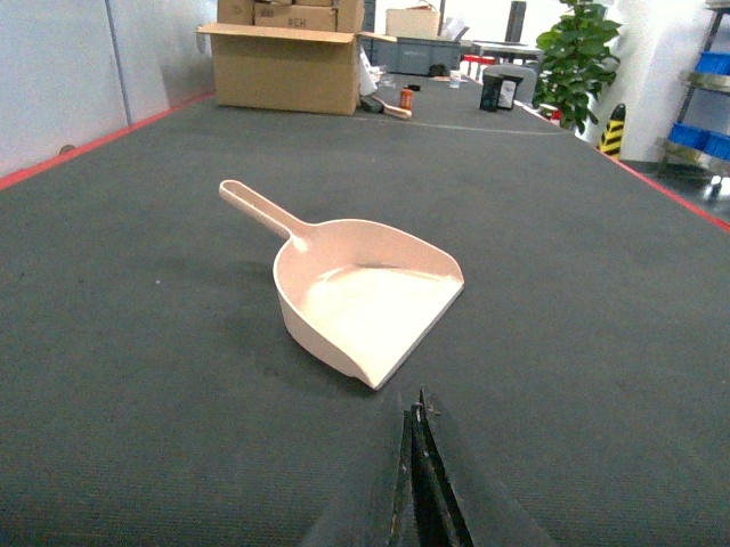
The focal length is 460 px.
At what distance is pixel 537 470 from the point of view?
35.2 cm

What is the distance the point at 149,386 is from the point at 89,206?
0.467m

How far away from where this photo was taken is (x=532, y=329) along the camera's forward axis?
20.13 inches

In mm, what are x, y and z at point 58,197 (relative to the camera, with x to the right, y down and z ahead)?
(-515, -148, 748)

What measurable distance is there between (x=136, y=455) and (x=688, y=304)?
2.099 feet

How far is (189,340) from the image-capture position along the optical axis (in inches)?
17.81

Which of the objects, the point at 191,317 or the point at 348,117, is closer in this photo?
the point at 191,317

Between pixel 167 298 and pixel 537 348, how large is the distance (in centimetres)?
40.7

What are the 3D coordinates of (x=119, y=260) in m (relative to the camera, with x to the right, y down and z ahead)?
(-0.323, -0.035, 0.581)

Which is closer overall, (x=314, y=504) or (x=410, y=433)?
(x=410, y=433)

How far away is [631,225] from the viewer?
0.836 m

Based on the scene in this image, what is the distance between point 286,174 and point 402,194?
0.243 metres

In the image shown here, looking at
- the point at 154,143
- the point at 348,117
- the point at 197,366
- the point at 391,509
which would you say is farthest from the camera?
the point at 348,117

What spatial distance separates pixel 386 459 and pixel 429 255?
1.699 ft

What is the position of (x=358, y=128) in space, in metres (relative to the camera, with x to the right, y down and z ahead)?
(-0.048, -0.483, 1.391)

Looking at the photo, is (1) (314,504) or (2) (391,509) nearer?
(2) (391,509)

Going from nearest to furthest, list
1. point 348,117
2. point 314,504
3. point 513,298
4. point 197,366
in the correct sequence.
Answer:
point 314,504, point 197,366, point 513,298, point 348,117

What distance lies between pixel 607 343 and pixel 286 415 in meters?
0.349

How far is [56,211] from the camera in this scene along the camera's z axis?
0.702 metres

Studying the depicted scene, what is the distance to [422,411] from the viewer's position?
0.088m

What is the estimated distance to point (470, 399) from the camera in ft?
1.347

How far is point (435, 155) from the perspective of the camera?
116.2 centimetres

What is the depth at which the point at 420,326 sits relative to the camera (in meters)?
0.496
